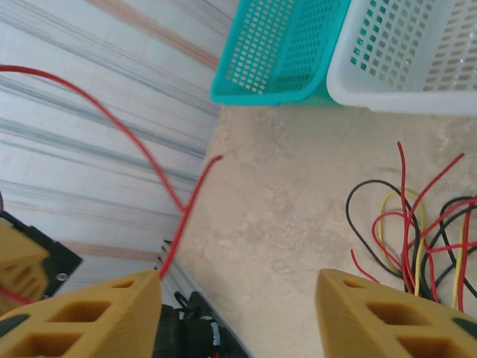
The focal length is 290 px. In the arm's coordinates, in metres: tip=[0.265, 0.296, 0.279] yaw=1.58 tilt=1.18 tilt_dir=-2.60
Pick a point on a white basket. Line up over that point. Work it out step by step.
White basket: at (405, 56)
Spot straight below the gripper: right of the picture
Gap right in the picture: about 0.015 m, after correcting for the viewing angle (in raw pixels, the point is left of the landing spot)
Gap up in the picture: about 0.245 m
Picture right, in the arm's axes = (cos(yaw), sin(yaw)) = (cos(1.58), sin(1.58)) = (-0.009, 1.000)
Picture up, in the arm's axes = (-sin(yaw), cos(yaw)) = (-1.000, -0.009)
Move = gap right * picture right + gap up * picture up = 0.015 * (-0.009, 1.000) + 0.245 * (-1.000, -0.009) = (-0.245, 0.013) m
Goal = tip + move = (0.265, 0.296) + (-0.245, 0.013) = (0.020, 0.309) m
Distance to move = sqrt((-0.245)^2 + 0.013^2) = 0.245 m
Lined up to begin with (within 0.02 m)? 0.245 >= 0.02, so no
